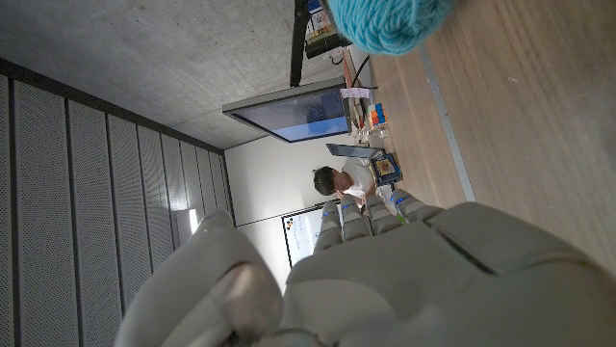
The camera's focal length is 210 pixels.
1. Roughly how far is the surface at 200,23 from the surface at 78,85 in the actual scene? Give it in meters.
They're about 0.84 meters apart.
2. How far off is the surface at 269,206 from whoever took this picture? Give it in meters.
Looks like 2.43 meters.
3. what depth is the surface at 271,174 at
Give it in meters.
Maybe 2.47 meters.
4. distance from the surface at 269,206 to the surface at 113,244? Give it in meters.
~1.36 meters
5. From the camera's viewpoint, is the surface at 200,23 closer in than the surface at 78,85? Reply YES or NO.
YES
